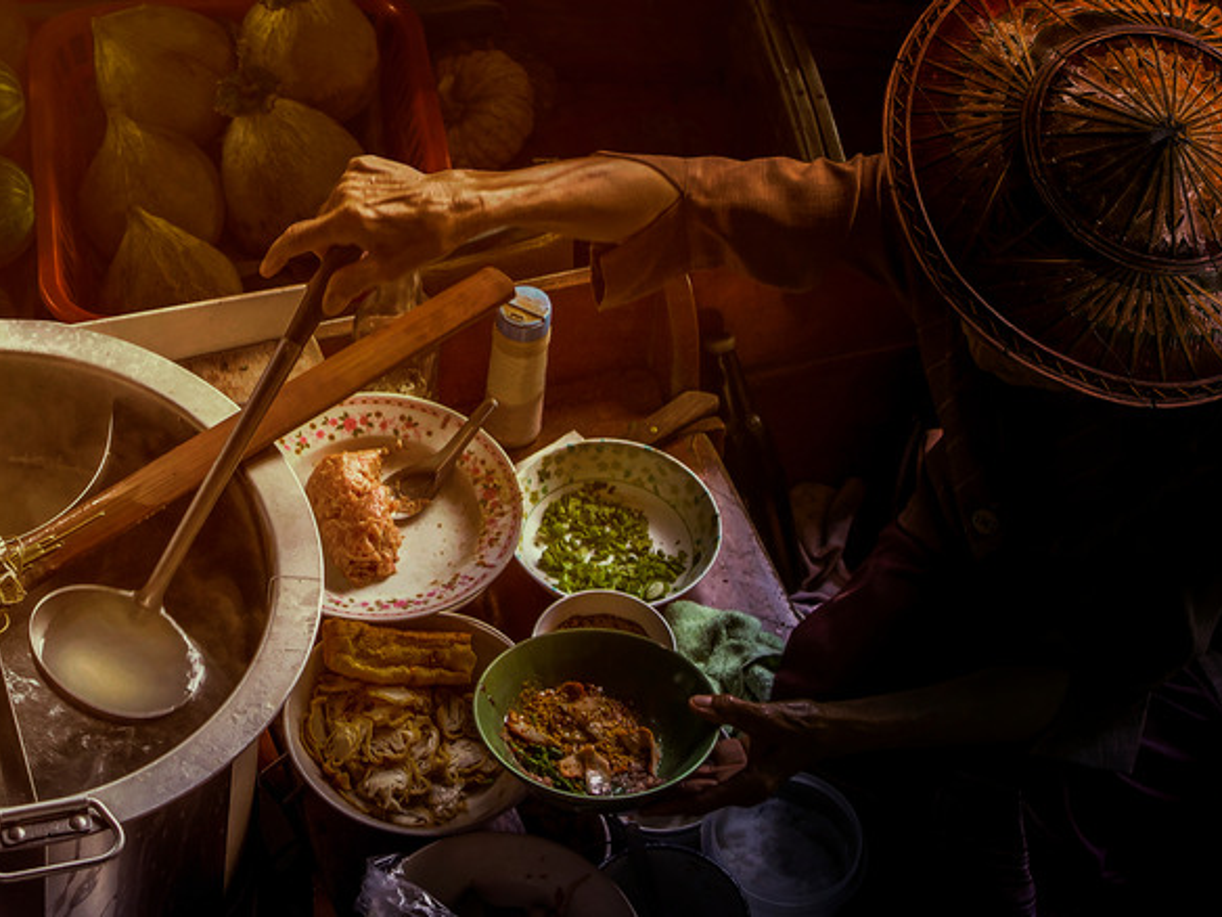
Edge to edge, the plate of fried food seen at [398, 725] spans 17.0 centimetres.
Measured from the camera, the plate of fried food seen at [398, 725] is 84.1 centimetres away.
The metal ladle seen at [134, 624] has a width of 9.2 centimetres.
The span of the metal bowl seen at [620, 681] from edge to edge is 16.7 centimetres.
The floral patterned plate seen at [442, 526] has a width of 18.1 centimetres.
